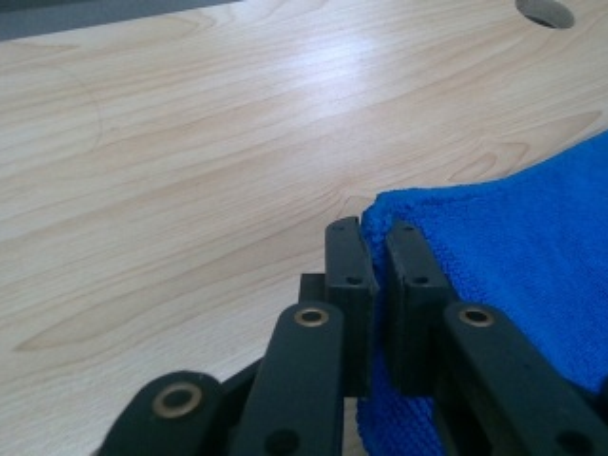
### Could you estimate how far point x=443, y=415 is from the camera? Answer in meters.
0.073

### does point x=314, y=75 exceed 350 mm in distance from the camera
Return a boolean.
False

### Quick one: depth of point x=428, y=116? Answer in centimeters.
23.4

